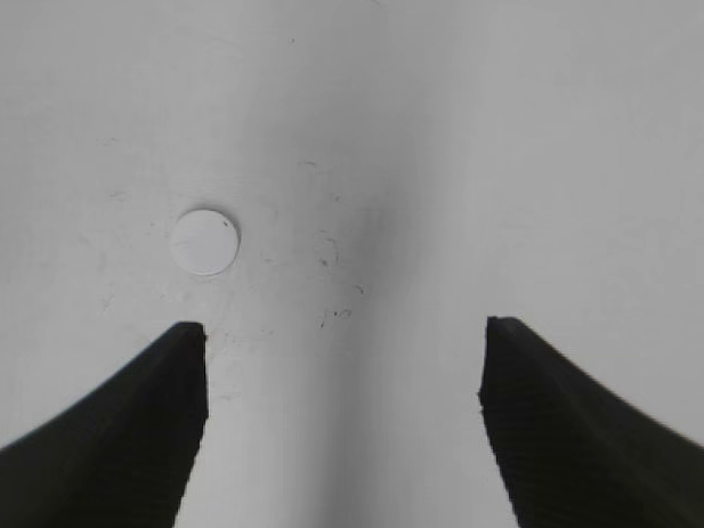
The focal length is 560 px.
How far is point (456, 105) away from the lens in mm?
356

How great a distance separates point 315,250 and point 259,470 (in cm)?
13.5

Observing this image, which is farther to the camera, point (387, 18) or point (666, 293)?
point (666, 293)

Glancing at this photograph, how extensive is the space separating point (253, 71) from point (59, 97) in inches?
4.34

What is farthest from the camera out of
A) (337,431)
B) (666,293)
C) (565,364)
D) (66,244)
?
(666,293)

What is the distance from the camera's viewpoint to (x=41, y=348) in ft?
1.049

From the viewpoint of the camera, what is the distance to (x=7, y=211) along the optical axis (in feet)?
1.036

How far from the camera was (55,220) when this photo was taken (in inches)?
12.59

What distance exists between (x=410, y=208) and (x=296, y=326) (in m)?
0.103

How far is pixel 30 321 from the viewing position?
31.9cm

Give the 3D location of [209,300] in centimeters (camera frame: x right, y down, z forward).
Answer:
(-8.5, 2.2, 33.4)

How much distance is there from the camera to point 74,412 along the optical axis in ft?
0.276

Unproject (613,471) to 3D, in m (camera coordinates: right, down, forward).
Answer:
(0.032, 0.025, 0.070)

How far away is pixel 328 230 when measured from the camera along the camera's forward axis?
345 millimetres

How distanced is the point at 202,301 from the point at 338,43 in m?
0.178

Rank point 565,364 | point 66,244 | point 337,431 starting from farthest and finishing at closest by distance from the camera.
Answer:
point 337,431
point 66,244
point 565,364

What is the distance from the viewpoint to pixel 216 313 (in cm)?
33.5

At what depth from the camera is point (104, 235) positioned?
324 mm

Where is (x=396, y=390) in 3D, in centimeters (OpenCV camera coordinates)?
(2.8, 7.9, 35.3)

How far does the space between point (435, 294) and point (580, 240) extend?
0.105 m

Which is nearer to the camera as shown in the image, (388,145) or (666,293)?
(388,145)
